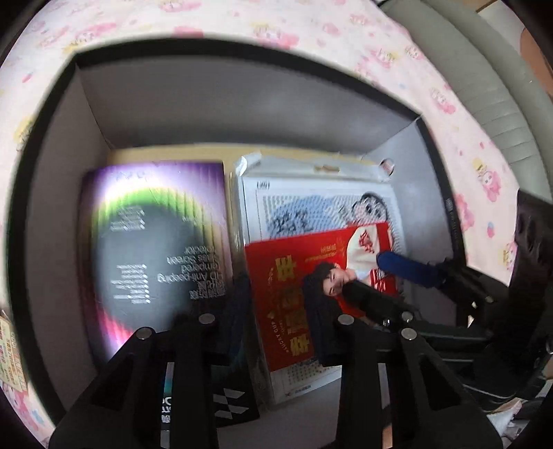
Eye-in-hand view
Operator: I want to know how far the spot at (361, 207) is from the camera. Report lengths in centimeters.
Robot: Its depth is about 17.4 centimeters.
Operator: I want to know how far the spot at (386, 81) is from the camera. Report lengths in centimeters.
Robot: Around 32.3 centimeters.
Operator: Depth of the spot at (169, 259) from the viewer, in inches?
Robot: Looks like 4.3 inches.
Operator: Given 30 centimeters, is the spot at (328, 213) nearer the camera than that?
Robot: Yes.
